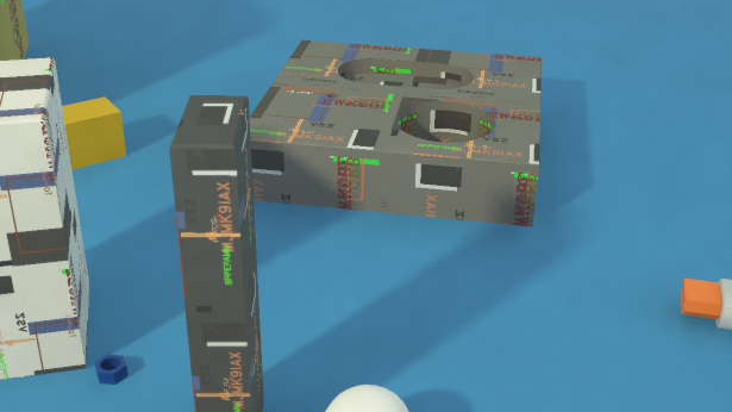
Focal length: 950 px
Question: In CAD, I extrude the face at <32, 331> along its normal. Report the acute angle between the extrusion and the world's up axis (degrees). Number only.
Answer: 90

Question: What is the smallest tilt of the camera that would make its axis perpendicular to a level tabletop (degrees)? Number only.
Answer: 60

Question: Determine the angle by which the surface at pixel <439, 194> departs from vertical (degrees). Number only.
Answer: 0

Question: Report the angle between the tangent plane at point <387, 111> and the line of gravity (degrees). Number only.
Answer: 90

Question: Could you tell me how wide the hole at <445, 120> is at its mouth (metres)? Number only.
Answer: 0.05

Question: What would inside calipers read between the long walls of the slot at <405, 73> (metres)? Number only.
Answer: 0.04

